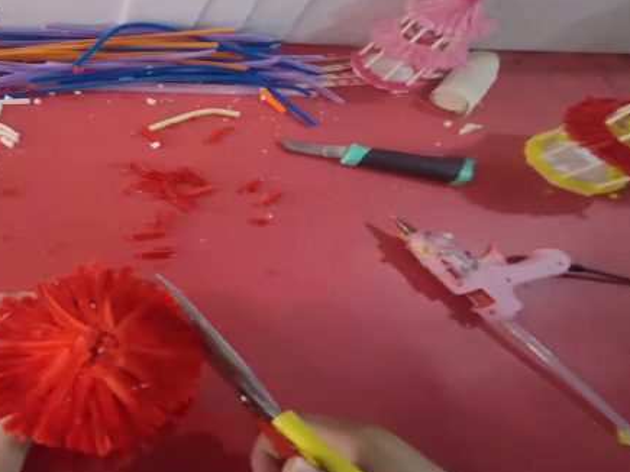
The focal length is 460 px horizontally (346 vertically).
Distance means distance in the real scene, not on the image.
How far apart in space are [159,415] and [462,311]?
302 mm

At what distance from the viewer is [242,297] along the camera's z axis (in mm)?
367

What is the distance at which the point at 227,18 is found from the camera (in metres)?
0.442

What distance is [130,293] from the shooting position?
0.221 meters

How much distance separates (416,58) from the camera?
1.639ft

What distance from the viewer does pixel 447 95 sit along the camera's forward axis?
0.562 metres

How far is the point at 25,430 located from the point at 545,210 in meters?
0.517

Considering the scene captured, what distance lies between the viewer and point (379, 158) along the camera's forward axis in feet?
1.601

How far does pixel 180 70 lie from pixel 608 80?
0.553 metres

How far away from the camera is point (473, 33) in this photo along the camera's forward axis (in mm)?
484

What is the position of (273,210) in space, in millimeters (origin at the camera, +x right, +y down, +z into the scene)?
(-36, -29, 417)

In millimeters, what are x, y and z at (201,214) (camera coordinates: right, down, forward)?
(-93, -22, 385)

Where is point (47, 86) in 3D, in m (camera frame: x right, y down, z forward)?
(-0.242, -0.187, 0.364)

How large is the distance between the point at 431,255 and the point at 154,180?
24.1 cm

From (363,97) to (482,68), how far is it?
14.5cm

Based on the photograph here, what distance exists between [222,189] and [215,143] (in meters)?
0.067

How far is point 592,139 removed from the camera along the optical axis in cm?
51.8

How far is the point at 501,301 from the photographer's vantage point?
44.1 centimetres
